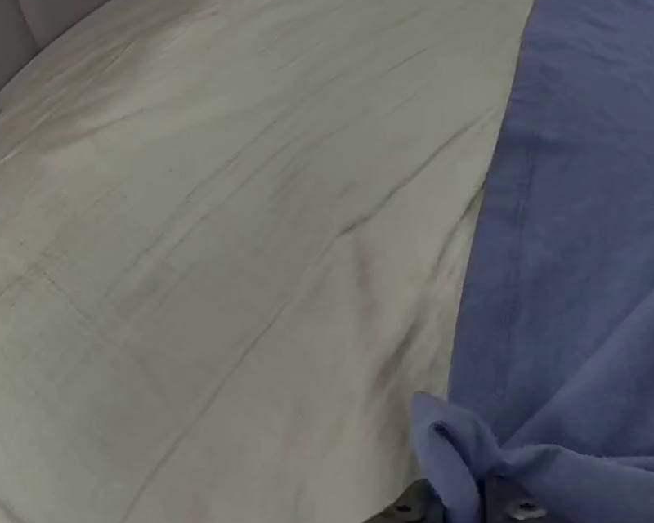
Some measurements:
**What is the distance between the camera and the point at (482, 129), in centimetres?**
21.8 cm.

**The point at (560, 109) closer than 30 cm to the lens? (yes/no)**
Yes.

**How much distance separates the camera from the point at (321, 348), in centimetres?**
16.2 cm.

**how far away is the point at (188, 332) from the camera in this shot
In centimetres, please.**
17.9 cm.

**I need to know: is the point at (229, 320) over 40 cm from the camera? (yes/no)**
No.

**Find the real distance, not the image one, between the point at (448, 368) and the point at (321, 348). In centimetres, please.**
4.5 cm.

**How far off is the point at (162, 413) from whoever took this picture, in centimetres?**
16.1 cm.

